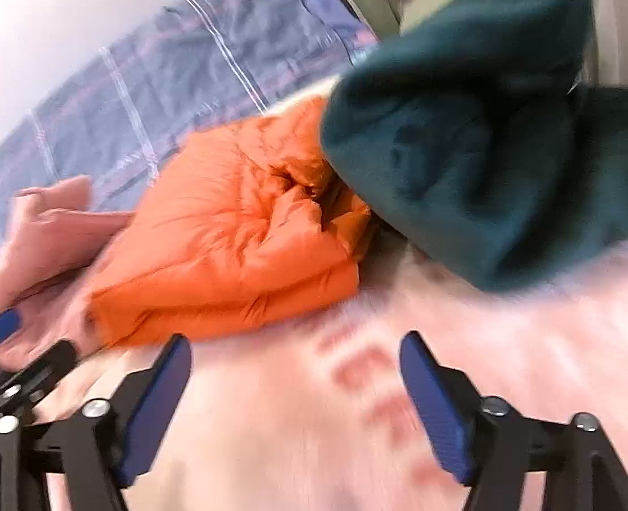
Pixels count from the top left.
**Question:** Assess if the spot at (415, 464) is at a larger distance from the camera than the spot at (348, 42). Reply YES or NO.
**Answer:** NO.

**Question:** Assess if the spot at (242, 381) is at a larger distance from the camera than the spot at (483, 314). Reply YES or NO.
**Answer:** YES.

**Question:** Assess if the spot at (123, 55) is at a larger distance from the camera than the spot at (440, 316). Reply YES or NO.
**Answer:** YES.

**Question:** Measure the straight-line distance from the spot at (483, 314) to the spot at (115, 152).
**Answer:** 96.2cm.

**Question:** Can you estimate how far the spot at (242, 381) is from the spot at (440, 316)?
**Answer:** 12.2cm.

